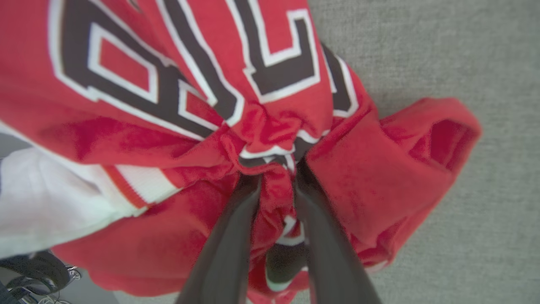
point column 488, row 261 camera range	7.6 centimeters.
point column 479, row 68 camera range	6.2 centimeters.
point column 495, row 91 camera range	6.2 centimeters.
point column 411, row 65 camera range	6.7 centimeters.
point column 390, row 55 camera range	6.8 centimeters.
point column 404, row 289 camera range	9.2 centimeters.
